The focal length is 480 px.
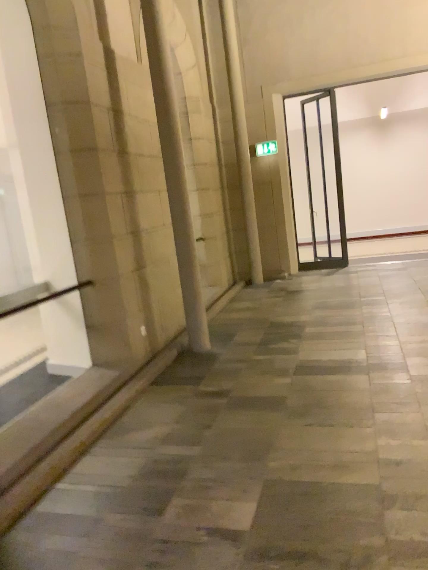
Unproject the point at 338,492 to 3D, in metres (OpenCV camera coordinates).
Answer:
(0.64, 1.08, 2.41)

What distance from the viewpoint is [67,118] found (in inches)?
161

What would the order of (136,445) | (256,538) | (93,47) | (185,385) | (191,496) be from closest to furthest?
1. (256,538)
2. (191,496)
3. (136,445)
4. (185,385)
5. (93,47)

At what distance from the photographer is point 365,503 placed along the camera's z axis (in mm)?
2311

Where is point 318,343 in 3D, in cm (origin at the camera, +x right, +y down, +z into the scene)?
(103, 62, 464)

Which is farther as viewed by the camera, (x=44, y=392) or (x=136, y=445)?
(x=44, y=392)

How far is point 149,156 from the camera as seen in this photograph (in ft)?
16.1

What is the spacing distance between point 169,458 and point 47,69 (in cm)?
328

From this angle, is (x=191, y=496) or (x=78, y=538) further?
(x=191, y=496)

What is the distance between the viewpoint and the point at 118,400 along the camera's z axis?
376cm

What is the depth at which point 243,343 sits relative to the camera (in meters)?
4.94

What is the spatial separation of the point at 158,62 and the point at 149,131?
2.15ft

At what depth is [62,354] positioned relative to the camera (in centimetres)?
470

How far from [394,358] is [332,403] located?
37.9 inches

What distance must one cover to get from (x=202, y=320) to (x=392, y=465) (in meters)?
2.69

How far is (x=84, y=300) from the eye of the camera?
4.36m

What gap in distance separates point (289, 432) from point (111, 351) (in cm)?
208

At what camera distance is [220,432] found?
317cm

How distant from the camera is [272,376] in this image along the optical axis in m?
3.99

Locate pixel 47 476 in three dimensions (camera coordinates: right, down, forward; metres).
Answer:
(-0.97, 1.16, 2.79)

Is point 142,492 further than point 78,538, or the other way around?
point 142,492

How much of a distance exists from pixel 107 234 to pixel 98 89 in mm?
1314

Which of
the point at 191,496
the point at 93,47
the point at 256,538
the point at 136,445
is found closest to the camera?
the point at 256,538
